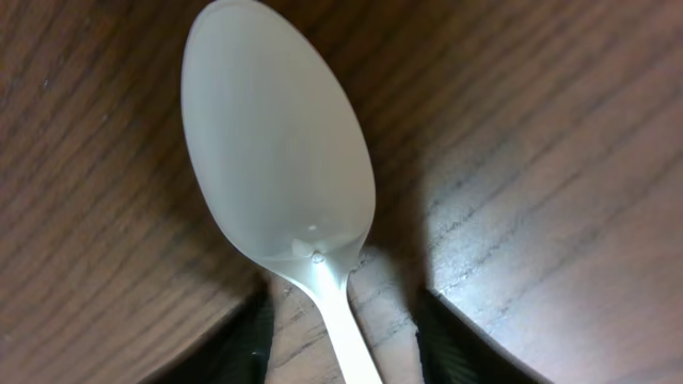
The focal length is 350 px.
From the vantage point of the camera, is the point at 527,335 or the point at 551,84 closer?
the point at 551,84

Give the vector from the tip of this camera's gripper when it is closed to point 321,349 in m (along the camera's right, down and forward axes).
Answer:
(-0.005, 0.012, 0.007)

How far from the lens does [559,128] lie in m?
0.073

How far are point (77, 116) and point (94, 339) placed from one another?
69 mm

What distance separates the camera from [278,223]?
7.5 cm

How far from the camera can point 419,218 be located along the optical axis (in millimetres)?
82

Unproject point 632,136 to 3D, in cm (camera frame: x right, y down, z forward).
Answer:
(6.3, -1.2, 7.3)

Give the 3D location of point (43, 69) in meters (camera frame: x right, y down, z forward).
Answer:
(-0.059, -0.024, 0.069)

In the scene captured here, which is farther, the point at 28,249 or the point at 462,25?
the point at 28,249

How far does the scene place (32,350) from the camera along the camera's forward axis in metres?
0.104

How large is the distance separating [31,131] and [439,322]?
0.320ft

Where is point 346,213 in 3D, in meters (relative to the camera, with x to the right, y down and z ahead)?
(0.002, 0.005, 0.075)

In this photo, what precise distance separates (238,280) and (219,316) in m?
0.015

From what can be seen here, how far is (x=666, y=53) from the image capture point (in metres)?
0.066

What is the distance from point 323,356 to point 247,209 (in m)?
0.057

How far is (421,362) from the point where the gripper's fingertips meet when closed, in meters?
0.027

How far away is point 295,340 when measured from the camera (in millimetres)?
101

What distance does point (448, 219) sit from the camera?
0.269 ft

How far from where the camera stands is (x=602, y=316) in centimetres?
9.5

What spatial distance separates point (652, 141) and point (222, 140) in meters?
0.091

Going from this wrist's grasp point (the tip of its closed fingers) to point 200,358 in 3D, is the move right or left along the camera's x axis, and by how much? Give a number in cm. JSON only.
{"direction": "left", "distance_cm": 2.4}

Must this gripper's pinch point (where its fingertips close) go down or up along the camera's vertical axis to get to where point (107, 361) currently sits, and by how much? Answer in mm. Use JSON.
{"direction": "down", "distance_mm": 18}

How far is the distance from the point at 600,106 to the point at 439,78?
1.36 inches

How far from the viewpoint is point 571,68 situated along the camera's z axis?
0.068 m
